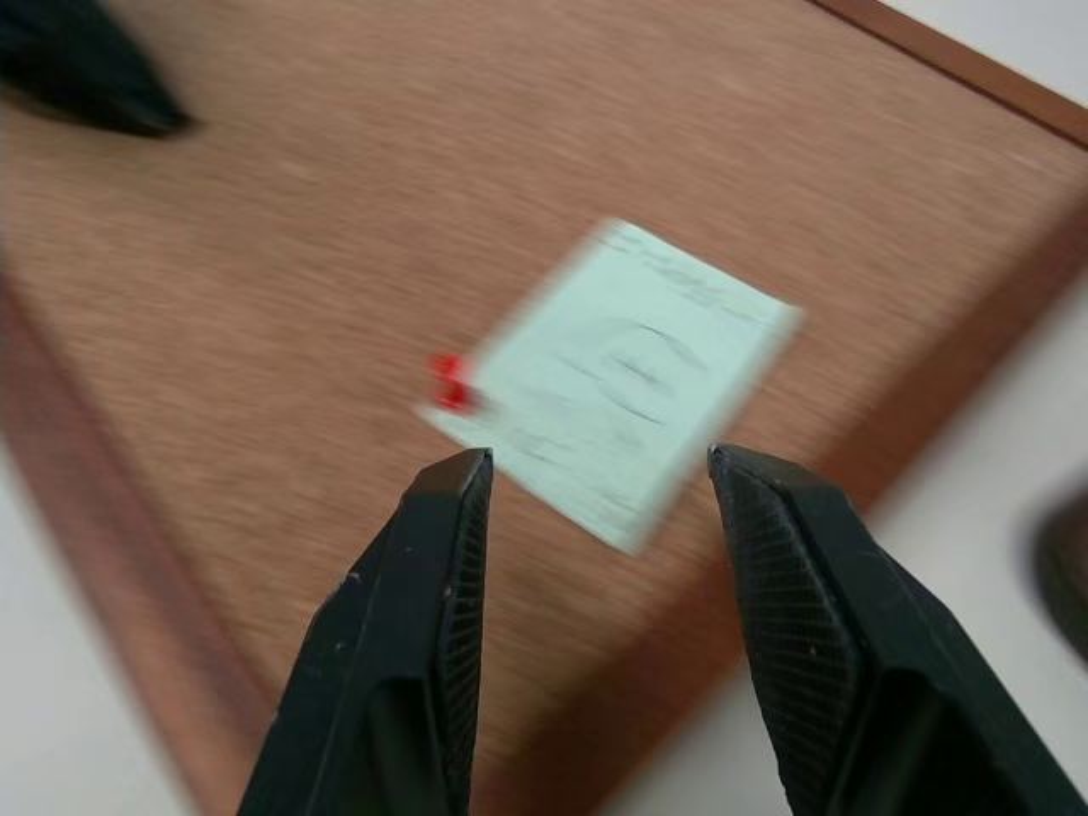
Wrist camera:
How far is the small pale green paper note near (609, 383) to the red pushpin near (454, 395)? A rough figure will do. Don't use digits.

Thirty-four millimetres.

Jaw opening for the small pale green paper note? A rough figure will do. Don't use digits.

Fifty-two millimetres.

From this vantage point, how far off is the small pale green paper note? A rough figure will do. Don't use digits.

One hundred forty-eight millimetres.

